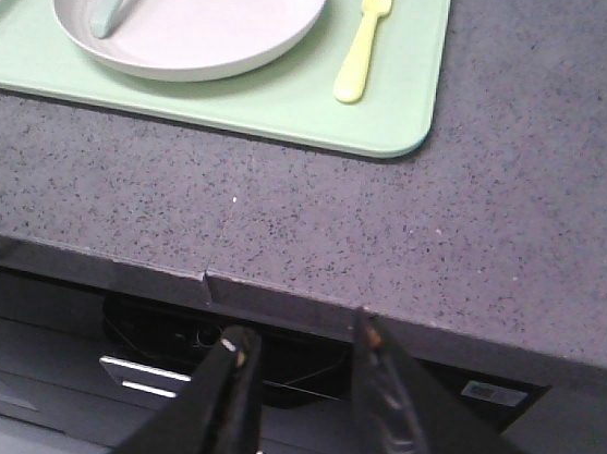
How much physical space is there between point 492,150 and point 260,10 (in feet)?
0.76

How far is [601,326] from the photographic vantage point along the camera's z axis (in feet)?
0.98

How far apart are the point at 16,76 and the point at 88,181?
0.416ft

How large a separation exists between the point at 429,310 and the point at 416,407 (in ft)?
0.76

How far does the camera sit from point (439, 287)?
312mm

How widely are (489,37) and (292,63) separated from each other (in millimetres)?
166

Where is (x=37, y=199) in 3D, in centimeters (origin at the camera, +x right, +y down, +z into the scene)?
(-17.3, -1.8, 34.8)

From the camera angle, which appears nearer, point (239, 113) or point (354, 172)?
point (354, 172)

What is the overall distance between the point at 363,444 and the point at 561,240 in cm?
26.9

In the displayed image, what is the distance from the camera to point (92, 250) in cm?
32.7

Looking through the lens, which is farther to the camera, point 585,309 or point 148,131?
point 148,131

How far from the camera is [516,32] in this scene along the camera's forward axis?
45.0 cm

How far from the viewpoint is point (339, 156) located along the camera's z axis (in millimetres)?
371

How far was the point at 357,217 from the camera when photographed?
0.34 meters

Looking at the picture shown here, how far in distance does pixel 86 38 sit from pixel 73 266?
0.631ft

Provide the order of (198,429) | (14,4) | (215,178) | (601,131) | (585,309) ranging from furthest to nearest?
1. (14,4)
2. (601,131)
3. (215,178)
4. (585,309)
5. (198,429)

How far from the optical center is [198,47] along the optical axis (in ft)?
1.41

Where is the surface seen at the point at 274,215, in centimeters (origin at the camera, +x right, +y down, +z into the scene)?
(-1.9, -0.8, 34.1)

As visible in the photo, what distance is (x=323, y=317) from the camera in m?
0.32

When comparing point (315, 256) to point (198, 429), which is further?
point (315, 256)

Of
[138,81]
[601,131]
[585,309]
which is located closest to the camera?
[585,309]

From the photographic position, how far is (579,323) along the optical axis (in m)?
0.30

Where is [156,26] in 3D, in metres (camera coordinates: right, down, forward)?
(-0.123, -0.167, 0.444)
